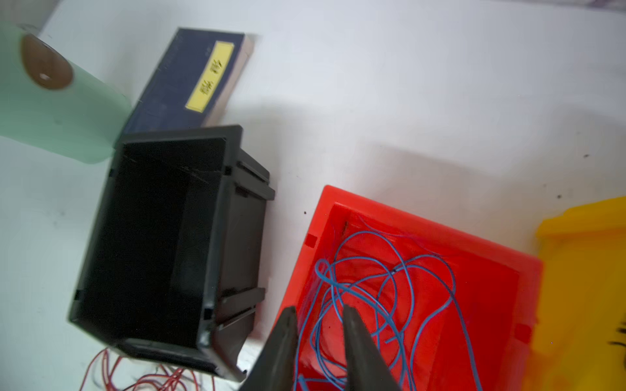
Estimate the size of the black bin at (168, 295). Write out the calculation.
True size ≈ 18.7 cm
Edge pixels: (153, 360), (209, 128)
Apparent size = √((209 − 153)² + (360 − 128)²) = 239 px
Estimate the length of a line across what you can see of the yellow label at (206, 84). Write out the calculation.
True size ≈ 9.3 cm
Edge pixels: (194, 110), (227, 42)
Apparent size = √((227 − 194)² + (110 − 42)²) = 76 px
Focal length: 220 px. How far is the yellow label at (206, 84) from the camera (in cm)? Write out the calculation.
Depth = focal length × true size ÷ apparent size = 220 × 9.3 ÷ 76 = 26.9 cm
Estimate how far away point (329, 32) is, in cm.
26.5
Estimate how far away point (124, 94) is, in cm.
31.9
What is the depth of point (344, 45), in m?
0.26
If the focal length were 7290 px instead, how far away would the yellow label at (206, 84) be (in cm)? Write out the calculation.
Depth = focal length × true size ÷ apparent size = 7290 × 9.3 ÷ 76 = 892.1 cm
